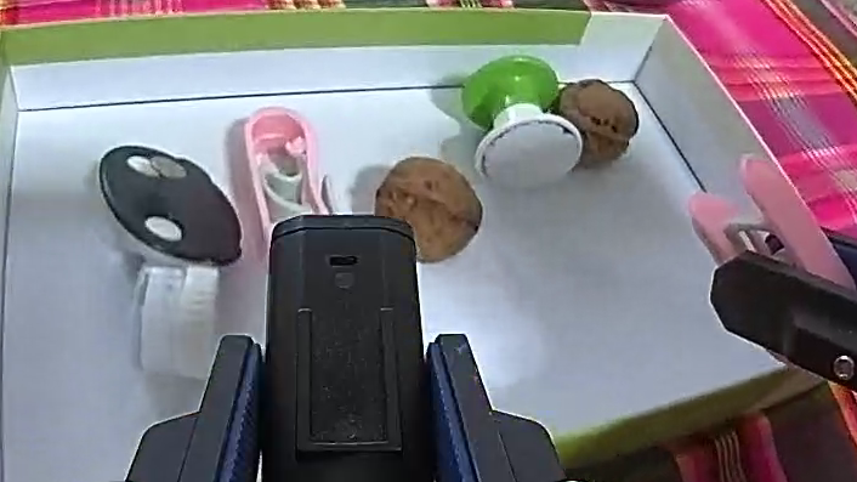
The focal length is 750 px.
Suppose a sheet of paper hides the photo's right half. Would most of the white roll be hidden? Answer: No.
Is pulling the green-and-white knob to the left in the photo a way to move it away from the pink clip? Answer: No.
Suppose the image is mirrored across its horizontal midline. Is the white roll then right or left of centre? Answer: Left.
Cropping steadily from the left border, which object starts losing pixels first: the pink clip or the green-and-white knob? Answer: The pink clip.
